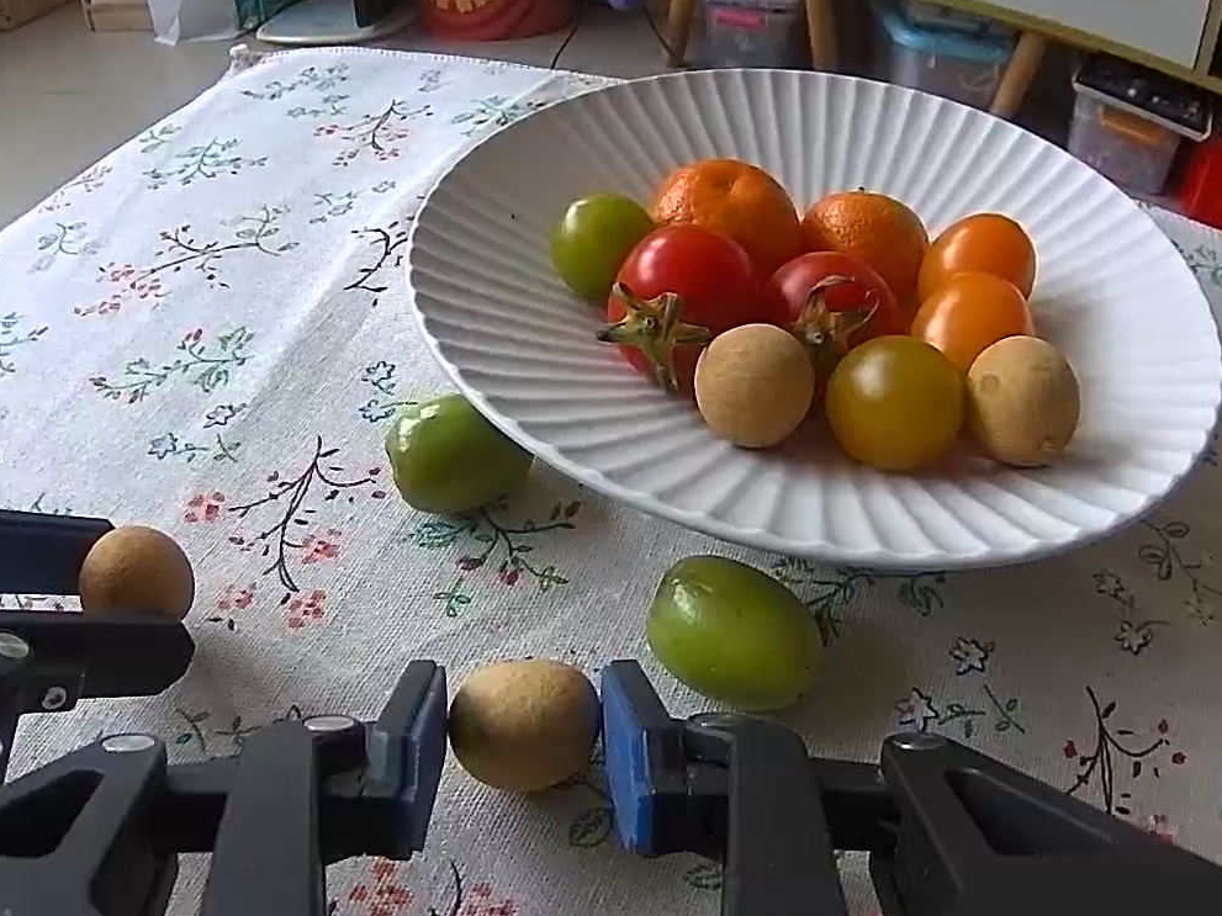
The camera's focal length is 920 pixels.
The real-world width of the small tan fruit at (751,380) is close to twenty-four millimetres.
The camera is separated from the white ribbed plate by two hundred one millimetres.
